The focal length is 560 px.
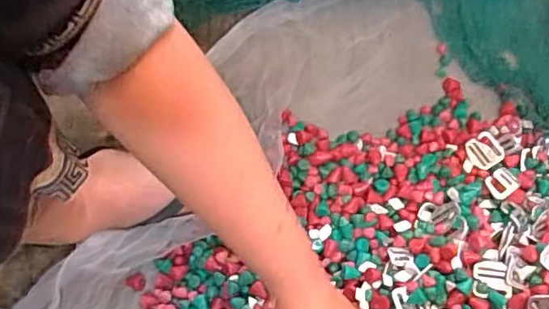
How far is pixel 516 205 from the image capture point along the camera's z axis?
493 mm

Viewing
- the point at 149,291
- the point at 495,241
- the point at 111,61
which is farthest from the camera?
the point at 149,291

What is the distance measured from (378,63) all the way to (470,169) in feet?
0.476

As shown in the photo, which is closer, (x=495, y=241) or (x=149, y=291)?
(x=495, y=241)

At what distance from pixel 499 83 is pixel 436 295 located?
0.240 meters

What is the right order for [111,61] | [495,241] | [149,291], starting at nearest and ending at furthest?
[111,61], [495,241], [149,291]

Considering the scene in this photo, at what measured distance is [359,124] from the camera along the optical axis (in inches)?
22.57

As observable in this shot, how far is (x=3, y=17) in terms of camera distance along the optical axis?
0.857ft

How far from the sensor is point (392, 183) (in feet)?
1.746

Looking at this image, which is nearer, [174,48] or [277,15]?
[174,48]

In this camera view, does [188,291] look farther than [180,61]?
Yes

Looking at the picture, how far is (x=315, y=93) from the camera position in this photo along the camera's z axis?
57.5 cm

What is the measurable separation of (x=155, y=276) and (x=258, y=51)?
0.779 ft

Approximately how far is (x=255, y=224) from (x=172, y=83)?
0.328 feet

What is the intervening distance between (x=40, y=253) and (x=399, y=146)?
14.37 inches

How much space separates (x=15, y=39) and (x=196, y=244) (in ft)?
0.990

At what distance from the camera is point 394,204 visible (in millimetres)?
526

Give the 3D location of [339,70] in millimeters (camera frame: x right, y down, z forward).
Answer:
(67, -85, 579)

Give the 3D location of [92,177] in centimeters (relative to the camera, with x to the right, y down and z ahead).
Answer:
(-15.9, 2.1, 52.6)

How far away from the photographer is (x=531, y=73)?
566 millimetres

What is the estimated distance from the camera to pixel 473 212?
499mm

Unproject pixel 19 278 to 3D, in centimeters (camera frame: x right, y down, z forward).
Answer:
(-24.2, 12.0, 56.9)

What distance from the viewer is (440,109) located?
0.563 m
